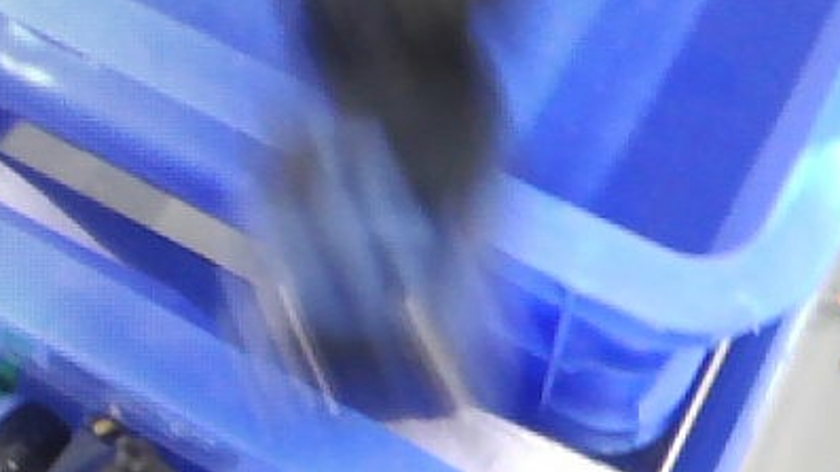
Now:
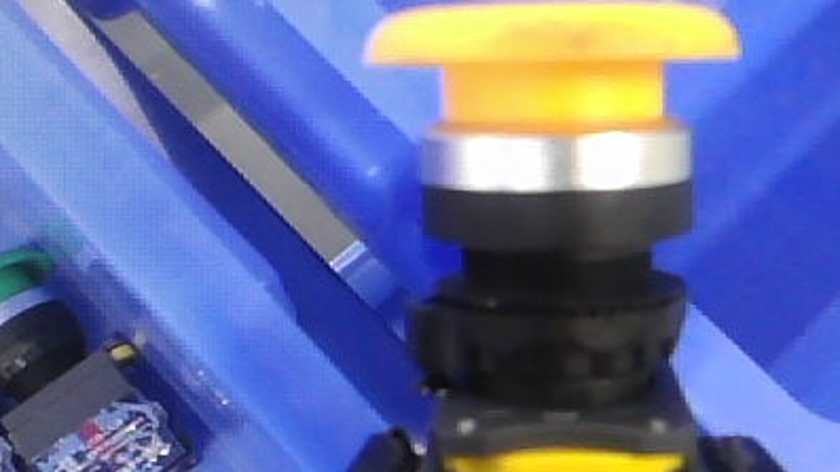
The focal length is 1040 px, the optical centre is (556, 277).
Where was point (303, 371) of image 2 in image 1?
[223, 365]
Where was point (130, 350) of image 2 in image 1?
[109, 423]
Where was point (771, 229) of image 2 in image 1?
[673, 126]
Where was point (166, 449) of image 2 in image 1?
out of view
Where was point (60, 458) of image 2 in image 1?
out of view
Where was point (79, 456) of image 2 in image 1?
out of view
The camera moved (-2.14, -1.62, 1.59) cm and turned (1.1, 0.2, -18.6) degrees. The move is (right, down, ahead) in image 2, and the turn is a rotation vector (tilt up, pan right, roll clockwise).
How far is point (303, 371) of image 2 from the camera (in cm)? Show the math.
In image 1: (223, 365)
Lens distortion: small
Without the rotation = (223, 365) rotated by (-1.1, -0.2, 18.6) degrees = (205, 273)
Parallax in x = 205 - 303 = -98 px
Pixels from centre = 205 - 556 = -351 px
Depth = (focal length * move right - pixels from centre * move ahead) / parallax = (1040 * (-2.14) - (-351) * 1.59) / (-98) = (-2225.6 - (-558.09)) / (-98) = -1667.51 / (-98) = 17.0 cm
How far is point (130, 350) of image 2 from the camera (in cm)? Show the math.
In image 1: (109, 423)
Lens distortion: small
Without the rotation = (109, 423) rotated by (-1.1, -0.2, 18.6) degrees = (78, 292)
Parallax in y = 292 - 350 = -58 px
Pixels from centre = 292 - 277 = 15 px
Depth = (focal length * move down - pixels from centre * move ahead) / parallax = (1040 * (-1.62) - 15 * 1.59) / (-58) = (-1684.8 - 23.85) / (-58) = -1708.65 / (-58) = 29.5 cm
